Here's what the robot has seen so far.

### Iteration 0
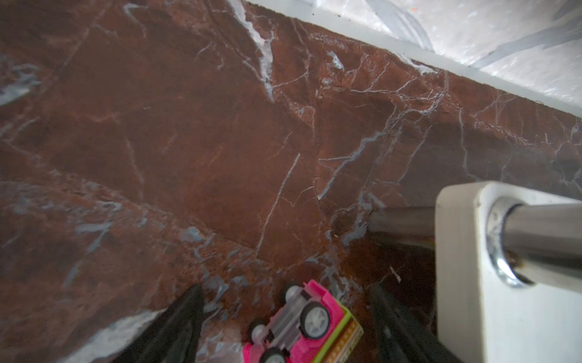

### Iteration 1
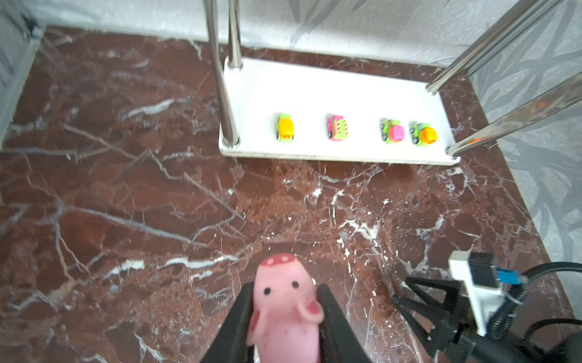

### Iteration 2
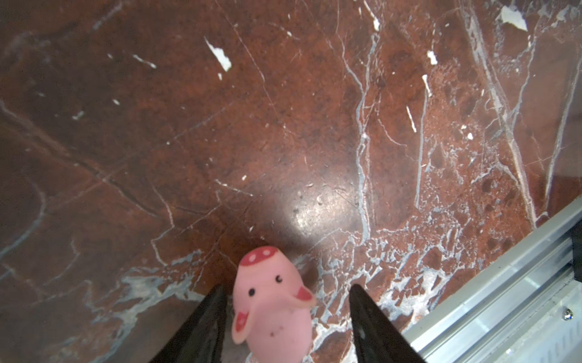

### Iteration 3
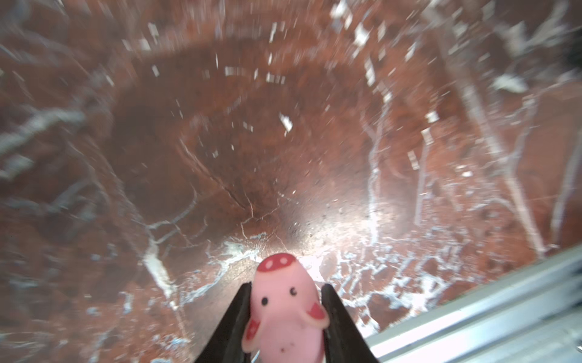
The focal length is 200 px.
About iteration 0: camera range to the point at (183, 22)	11.5 cm
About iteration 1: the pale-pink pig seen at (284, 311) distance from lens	7.4 cm
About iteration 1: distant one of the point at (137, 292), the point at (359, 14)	The point at (359, 14)
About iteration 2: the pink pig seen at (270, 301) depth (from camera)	7.8 cm
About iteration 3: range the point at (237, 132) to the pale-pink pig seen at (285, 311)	11.5 cm
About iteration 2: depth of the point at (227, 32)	8.7 cm
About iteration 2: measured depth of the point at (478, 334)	15.8 cm
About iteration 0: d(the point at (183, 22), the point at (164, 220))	10.3 cm
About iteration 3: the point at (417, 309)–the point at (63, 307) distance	27.7 cm
